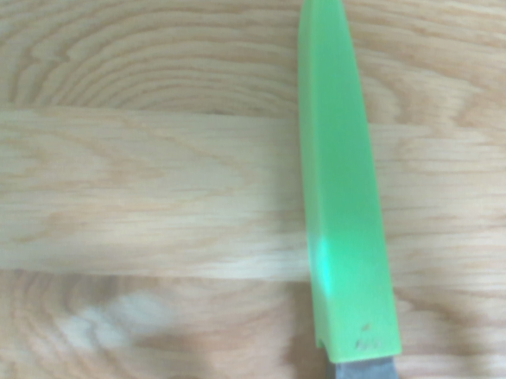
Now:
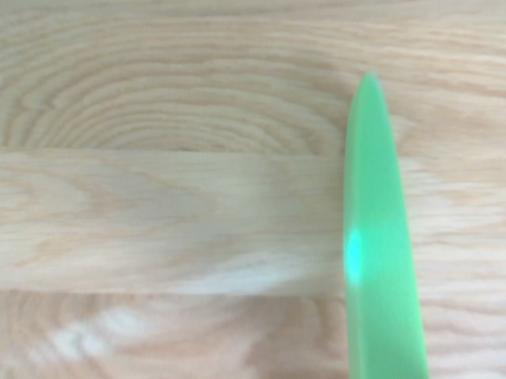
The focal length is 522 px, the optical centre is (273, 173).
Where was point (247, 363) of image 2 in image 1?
[286, 359]
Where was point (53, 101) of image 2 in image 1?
[68, 52]
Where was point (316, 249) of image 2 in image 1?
hidden
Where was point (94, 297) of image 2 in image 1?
[112, 279]
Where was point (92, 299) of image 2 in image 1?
[110, 281]
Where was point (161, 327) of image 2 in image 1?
[189, 315]
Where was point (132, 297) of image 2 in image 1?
[156, 280]
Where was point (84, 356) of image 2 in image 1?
[99, 347]
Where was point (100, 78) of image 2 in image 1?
[122, 28]
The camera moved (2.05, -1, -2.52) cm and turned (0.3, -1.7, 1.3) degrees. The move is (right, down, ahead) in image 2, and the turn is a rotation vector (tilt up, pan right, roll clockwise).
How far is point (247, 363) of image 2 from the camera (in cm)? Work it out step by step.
In image 1: (286, 359)
Lens distortion: small
With the camera's turn undone = (286, 359) rotated by (-0.3, 1.7, -1.3) degrees = (306, 362)
Parallax in x = 306 - 247 = 59 px
Pixels from centre = 306 - 273 = 33 px
Depth = (focal length · move right - pixels from centre · move ahead) / parallax = (522 · 2.05 - 33 · (-2.52)) / 59 = (1070.1 - (-83.16)) / 59 = 1153.26 / 59 = 19.5 cm
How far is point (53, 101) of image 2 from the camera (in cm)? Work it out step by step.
In image 1: (68, 52)
Lens distortion: small
With the camera's turn undone = (68, 52) rotated by (-0.3, 1.7, -1.3) degrees = (83, 61)
Parallax in y = 61 - 101 = -40 px
Pixels from centre = 61 - 173 = -112 px
Depth = (focal length · move down - pixels from centre · move ahead) / parallax = (522 · (-1) - (-112) · (-2.52)) / (-40) = (-522 - 282.24) / (-40) = -804.24 / (-40) = 20.1 cm
